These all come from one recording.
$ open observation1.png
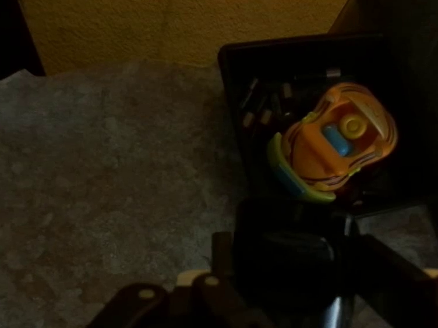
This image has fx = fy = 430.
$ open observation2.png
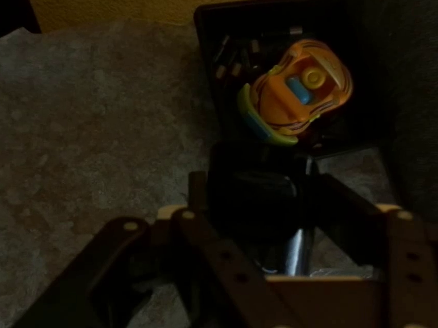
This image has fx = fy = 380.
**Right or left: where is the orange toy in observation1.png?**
right

